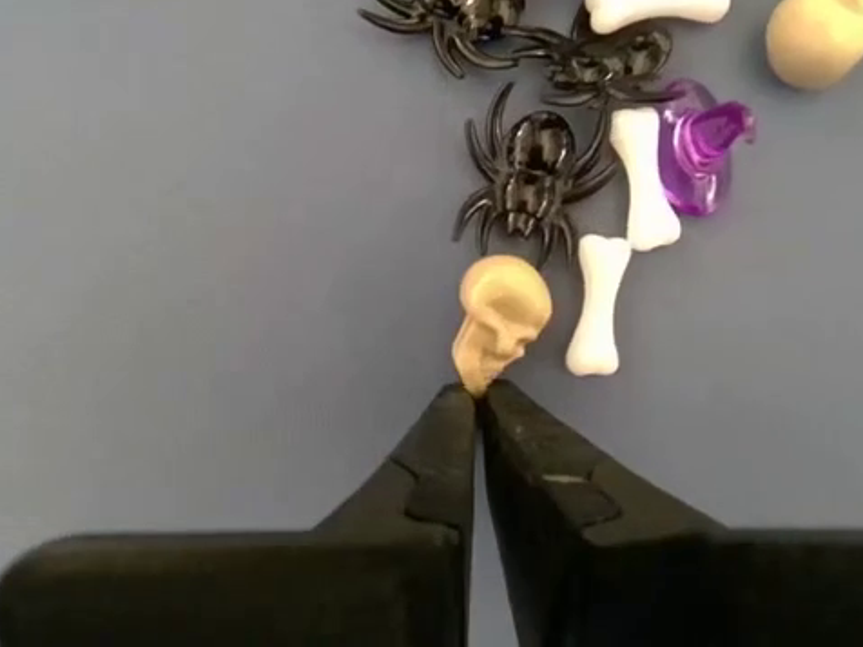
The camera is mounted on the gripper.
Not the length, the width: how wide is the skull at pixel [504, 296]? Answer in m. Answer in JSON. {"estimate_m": 0.019}
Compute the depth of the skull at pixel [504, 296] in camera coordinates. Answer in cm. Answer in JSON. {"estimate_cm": 9.5}
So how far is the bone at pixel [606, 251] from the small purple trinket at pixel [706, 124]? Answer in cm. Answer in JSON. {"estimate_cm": 2.8}
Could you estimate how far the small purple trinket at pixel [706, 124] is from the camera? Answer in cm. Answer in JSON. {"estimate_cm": 10.2}
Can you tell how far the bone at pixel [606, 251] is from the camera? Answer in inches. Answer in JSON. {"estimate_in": 4.1}
